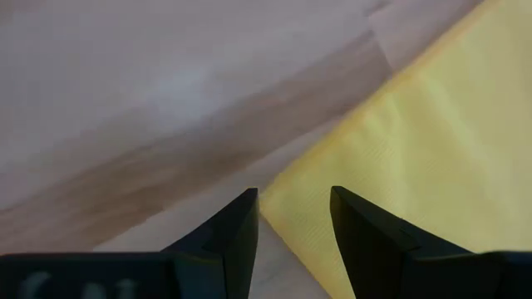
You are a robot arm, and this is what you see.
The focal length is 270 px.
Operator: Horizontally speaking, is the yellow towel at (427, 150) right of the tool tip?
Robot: Yes.
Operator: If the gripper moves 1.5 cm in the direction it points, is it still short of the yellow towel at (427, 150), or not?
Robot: Yes.
